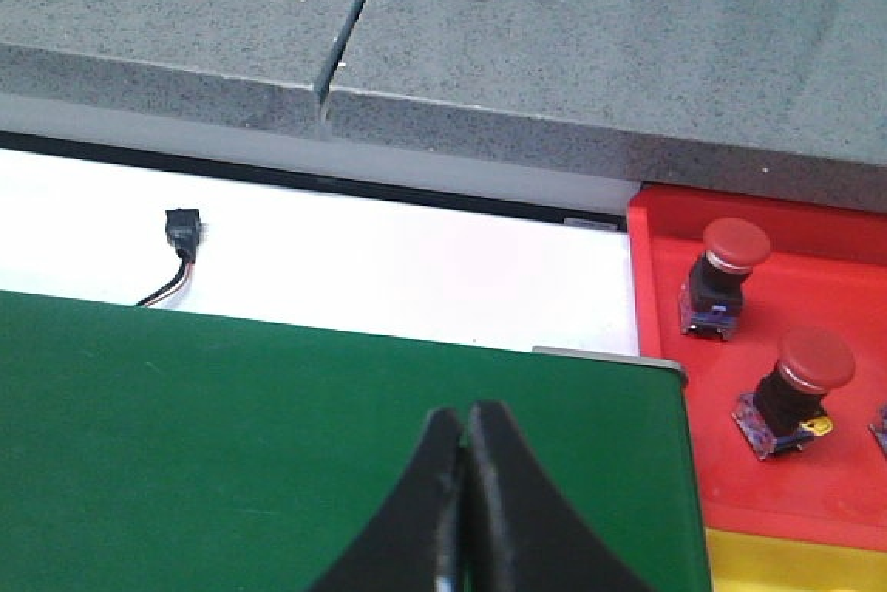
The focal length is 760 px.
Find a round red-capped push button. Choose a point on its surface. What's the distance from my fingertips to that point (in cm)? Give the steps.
Where the fingertips would meet: pixel (482, 466), depth ~ 11.7 cm
Round red-capped push button: pixel (816, 360), depth ~ 38.4 cm
Ahead = object depth - fingertip depth = 38.4 - 11.7 = 26.7 cm
Right of the fingertips ~ 17.4 cm
Down from the fingertips ~ 2.0 cm
Distance = sqrt(ahead**2 + right**2 + down**2) = sqrt(26.7**2 + 17.4**2 + 2.0**2) = 31.9 cm
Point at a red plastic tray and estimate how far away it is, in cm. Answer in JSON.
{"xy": [875, 278], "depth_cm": 53.8}
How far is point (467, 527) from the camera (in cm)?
8.9
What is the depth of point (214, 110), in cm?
50.2
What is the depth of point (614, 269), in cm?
52.7
